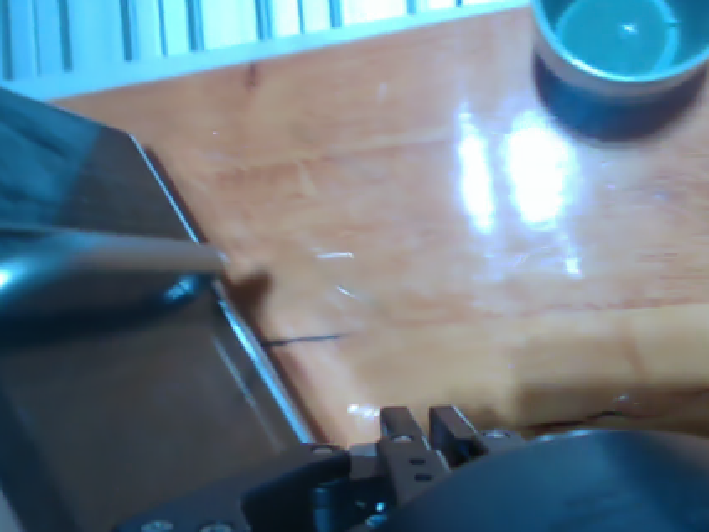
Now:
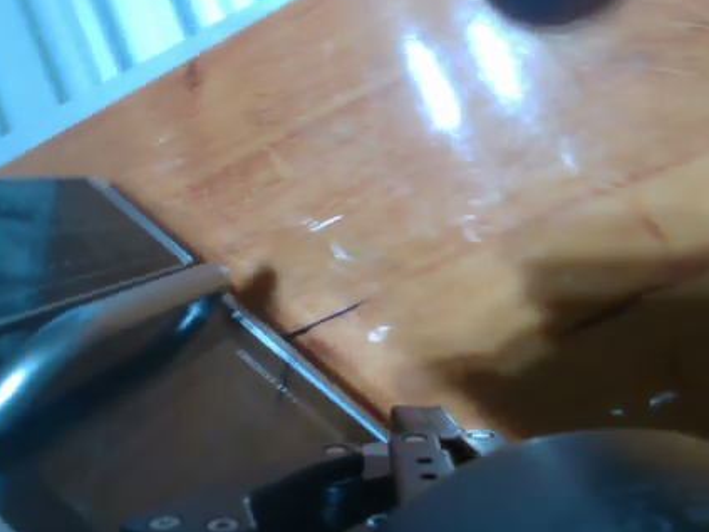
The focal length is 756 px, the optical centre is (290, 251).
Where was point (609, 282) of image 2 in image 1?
[572, 391]
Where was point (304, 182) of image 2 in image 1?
[322, 205]
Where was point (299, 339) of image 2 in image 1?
[273, 350]
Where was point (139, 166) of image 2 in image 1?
[178, 142]
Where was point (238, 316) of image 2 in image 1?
[223, 306]
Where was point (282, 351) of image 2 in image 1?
[254, 354]
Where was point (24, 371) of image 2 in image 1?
[12, 271]
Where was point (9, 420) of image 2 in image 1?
out of view
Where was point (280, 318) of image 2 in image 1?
[262, 323]
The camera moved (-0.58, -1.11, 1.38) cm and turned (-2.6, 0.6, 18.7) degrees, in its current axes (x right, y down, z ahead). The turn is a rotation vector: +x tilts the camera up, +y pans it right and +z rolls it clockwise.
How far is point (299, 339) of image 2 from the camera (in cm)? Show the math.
In image 1: (273, 350)
Lens distortion: small
With the camera's turn undone = (273, 350) rotated by (2.6, -0.6, -18.7) degrees = (292, 317)
Disparity in y = 317 - 339 = -22 px
Pixels from centre = 317 - 251 = 66 px
Depth = (focal length * move down - pixels from centre * move ahead) / disparity = (756 * (-1.11) - 66 * 1.38) / (-22) = (-839.16 - 91.08) / (-22) = -930.24 / (-22) = 42.3 cm
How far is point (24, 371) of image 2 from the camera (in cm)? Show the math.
In image 1: (12, 271)
Lens distortion: small
With the camera's turn undone = (12, 271) rotated by (2.6, -0.6, -18.7) degrees = (20, 327)
Disparity in y = 327 - 371 = -44 px
Pixels from centre = 327 - 251 = 76 px
Depth = (focal length * move down - pixels from centre * move ahead) / disparity = (756 * (-1.11) - 76 * 1.38) / (-44) = (-839.16 - 104.88) / (-44) = -944.04 / (-44) = 21.5 cm
